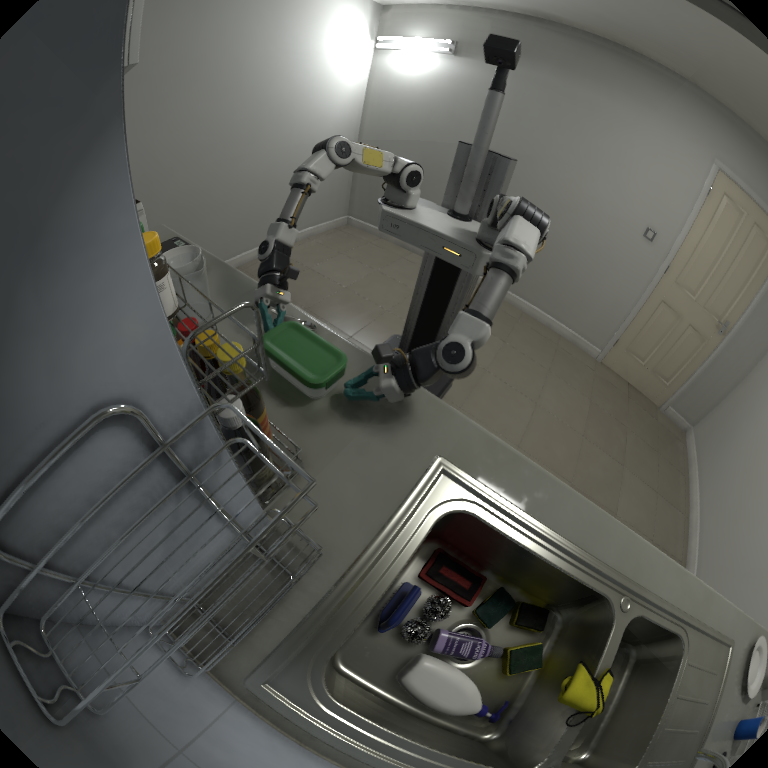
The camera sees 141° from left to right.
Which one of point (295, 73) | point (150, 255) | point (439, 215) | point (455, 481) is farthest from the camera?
point (295, 73)

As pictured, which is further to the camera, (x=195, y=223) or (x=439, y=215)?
(x=195, y=223)

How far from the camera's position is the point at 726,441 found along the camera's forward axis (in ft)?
4.434

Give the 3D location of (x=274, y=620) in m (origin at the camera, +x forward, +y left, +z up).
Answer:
(0.321, 0.150, -0.323)

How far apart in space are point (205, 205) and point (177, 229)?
0.264 metres

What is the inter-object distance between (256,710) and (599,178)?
286.3cm

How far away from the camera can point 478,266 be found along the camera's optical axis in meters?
0.791

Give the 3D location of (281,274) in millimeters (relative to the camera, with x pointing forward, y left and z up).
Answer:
(625, 223, 239)

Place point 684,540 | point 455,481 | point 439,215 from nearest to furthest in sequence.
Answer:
point 455,481 → point 439,215 → point 684,540

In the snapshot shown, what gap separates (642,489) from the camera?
4.992 feet

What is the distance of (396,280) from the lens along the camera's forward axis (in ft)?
8.119

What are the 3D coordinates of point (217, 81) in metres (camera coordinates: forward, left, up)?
(1.081, 1.048, 1.904)

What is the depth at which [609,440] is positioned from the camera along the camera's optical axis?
68.94 inches

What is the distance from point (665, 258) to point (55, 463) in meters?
2.810

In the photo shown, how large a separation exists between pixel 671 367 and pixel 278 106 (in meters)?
3.780

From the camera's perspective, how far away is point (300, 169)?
0.600 m

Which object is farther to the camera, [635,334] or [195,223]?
[635,334]

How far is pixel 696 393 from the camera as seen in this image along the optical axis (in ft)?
5.785

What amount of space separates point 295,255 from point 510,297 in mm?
1945

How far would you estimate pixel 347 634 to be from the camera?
33.0 cm

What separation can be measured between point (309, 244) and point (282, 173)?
762 millimetres

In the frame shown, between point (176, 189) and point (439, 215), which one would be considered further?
point (176, 189)

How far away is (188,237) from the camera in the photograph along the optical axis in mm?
1747
